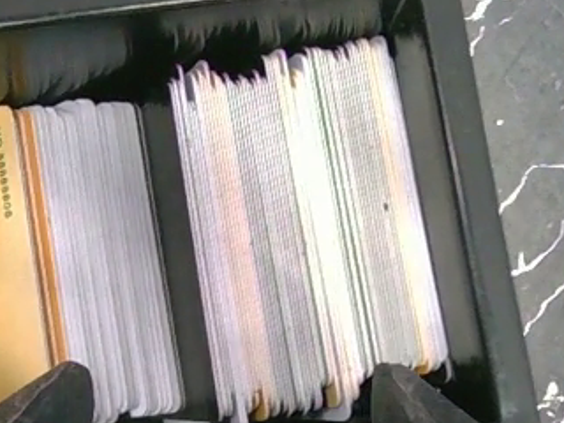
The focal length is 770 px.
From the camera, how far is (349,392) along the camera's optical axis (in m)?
0.186

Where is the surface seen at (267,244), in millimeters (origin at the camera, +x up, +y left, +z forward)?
(-8, 4, 190)

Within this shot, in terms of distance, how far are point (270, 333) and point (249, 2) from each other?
3.06 inches

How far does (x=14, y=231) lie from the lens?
19.7cm

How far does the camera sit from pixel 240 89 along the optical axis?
7.72 inches

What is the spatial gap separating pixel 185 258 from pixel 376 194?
51 mm

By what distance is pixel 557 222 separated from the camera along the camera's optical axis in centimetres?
26.5

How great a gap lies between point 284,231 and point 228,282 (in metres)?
0.019

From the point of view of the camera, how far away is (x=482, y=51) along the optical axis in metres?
0.256

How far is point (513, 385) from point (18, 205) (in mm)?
131

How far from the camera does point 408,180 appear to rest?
0.642 feet

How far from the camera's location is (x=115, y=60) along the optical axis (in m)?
0.190

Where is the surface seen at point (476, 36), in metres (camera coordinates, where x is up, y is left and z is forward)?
(0.056, -0.063, 0.256)

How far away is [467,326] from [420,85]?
5.9 cm

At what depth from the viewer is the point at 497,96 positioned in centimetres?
25.8

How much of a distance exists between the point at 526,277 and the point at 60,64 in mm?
169

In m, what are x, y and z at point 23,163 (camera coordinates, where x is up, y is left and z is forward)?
(0.012, 0.067, 0.199)

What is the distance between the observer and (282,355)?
0.187 metres
